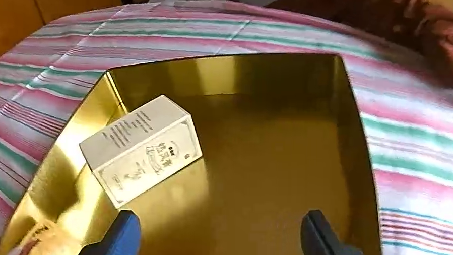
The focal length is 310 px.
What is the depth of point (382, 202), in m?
0.23
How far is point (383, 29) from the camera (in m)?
0.38
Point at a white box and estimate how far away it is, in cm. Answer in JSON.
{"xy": [152, 142], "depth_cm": 25.8}
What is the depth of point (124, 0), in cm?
119.4
